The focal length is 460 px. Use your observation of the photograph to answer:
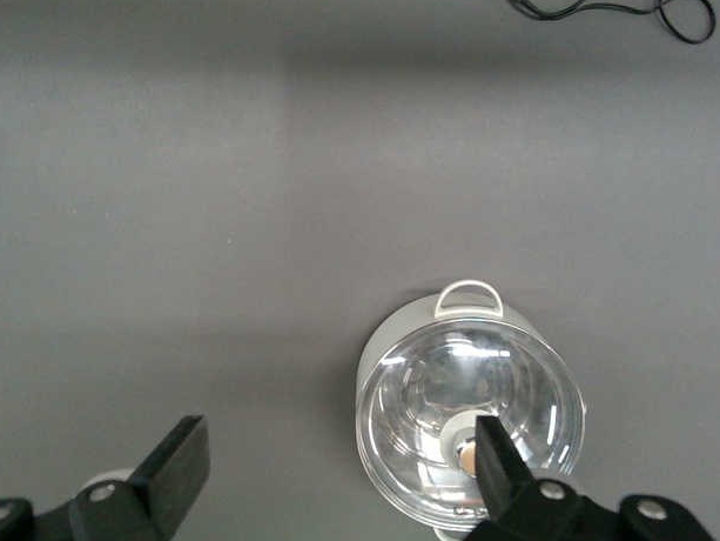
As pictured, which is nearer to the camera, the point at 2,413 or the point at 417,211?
the point at 417,211

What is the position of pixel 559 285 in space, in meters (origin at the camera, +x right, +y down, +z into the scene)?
(0.258, 0.019, 0.584)

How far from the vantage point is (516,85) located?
549 mm

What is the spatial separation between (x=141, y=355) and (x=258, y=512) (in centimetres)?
27.8

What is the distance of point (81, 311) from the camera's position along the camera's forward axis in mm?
611

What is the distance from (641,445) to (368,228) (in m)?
0.48

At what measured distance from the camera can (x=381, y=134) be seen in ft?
1.85

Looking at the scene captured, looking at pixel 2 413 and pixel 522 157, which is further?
pixel 2 413

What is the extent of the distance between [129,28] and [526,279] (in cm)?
58.6

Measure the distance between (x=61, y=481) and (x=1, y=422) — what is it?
11.8 centimetres

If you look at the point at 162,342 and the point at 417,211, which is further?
the point at 162,342

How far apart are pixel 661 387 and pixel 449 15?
0.55m

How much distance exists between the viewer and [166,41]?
0.56 metres

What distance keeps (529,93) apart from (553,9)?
98 mm

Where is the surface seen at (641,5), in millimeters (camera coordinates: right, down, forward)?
(333, -313, 530)

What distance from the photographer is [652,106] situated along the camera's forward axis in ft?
1.79

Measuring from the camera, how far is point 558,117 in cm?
55.3

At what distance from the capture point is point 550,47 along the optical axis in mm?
541

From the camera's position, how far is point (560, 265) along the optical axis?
580 mm

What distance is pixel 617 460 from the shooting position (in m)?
0.62

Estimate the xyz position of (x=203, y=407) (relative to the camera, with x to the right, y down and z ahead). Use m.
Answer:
(-0.215, 0.189, 0.626)
